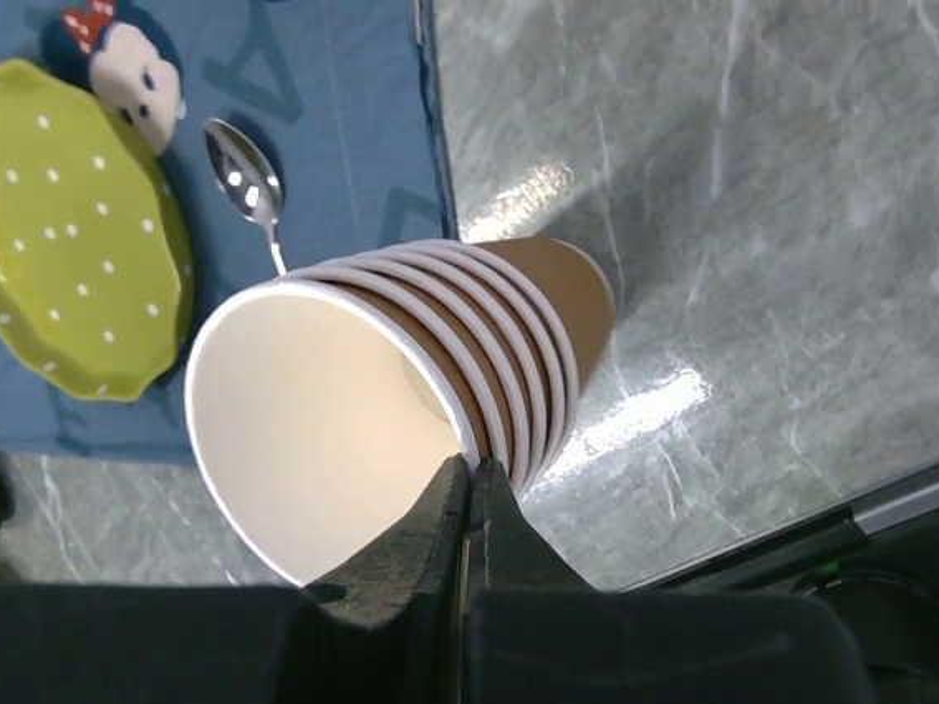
Was the camera aimed too far left to have the yellow-green dotted plate at <70, 231> centred?
=> no
Which direction in the camera image, right or left, would you advise sending the gripper so it ends up farther from the spoon at <245, 174>?
=> right
Were the spoon at <245, 174> dragged directly toward the gripper, would it drift right or left in this view?
=> right
